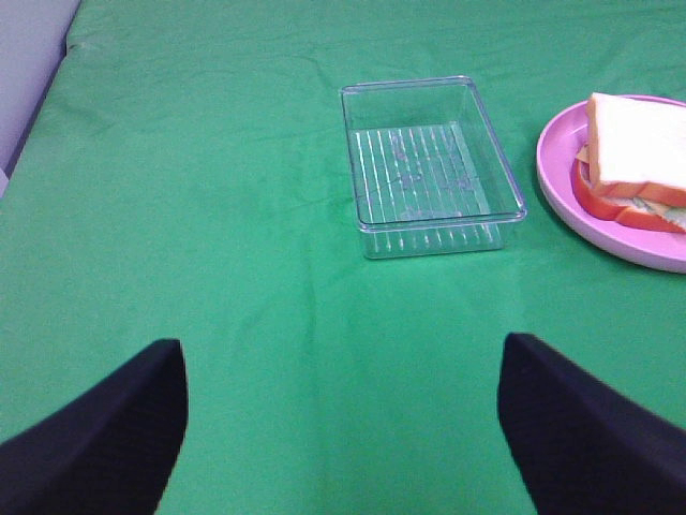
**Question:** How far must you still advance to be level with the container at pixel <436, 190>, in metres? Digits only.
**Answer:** 0.377

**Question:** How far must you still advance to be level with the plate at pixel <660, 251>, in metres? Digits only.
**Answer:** 0.298

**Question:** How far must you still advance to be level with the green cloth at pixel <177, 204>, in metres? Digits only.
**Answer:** 0.374

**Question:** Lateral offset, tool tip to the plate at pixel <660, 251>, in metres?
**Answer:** 0.266 right

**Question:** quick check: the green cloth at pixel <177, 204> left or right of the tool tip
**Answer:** left

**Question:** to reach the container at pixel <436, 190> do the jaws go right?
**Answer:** yes

